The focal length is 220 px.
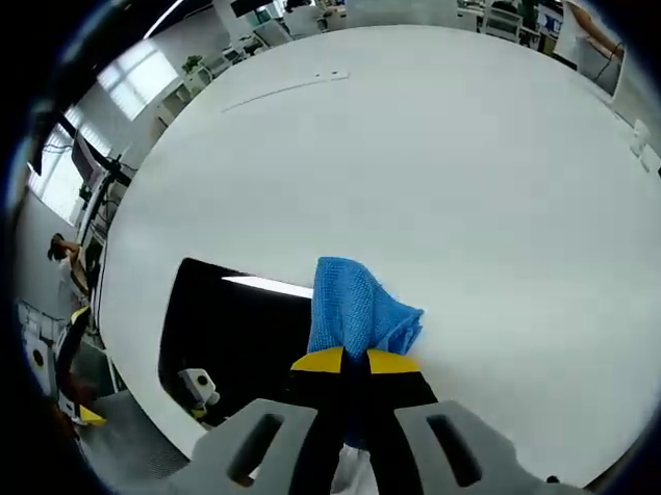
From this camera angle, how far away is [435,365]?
0.360ft

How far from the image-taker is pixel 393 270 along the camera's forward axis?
0.468 ft

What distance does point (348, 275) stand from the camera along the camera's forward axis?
0.117m

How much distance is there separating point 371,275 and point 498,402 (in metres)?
0.128

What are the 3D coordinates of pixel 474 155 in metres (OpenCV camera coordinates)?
(0.135, -0.089, 0.162)

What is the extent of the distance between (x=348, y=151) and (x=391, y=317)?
16.3cm

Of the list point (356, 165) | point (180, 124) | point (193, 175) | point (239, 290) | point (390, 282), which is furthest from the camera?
point (180, 124)

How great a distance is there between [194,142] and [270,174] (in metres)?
0.288

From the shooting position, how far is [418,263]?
0.458ft

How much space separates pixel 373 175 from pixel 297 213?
0.074m

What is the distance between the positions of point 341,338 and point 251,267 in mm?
104

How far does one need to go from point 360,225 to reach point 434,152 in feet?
0.341

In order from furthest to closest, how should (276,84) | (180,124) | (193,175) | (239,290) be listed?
(180,124), (276,84), (193,175), (239,290)

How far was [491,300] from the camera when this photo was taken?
114 millimetres

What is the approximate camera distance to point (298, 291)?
0.150 m

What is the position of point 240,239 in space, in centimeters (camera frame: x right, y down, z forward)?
(-8.3, -0.7, 19.2)

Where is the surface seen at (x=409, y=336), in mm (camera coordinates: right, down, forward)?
(42, 48, 106)

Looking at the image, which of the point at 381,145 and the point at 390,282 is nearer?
the point at 390,282

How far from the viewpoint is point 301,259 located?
0.165 metres

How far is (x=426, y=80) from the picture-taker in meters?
0.236

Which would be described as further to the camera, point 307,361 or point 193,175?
point 193,175

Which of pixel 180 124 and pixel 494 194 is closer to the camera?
pixel 494 194

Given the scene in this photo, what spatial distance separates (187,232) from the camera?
227 mm
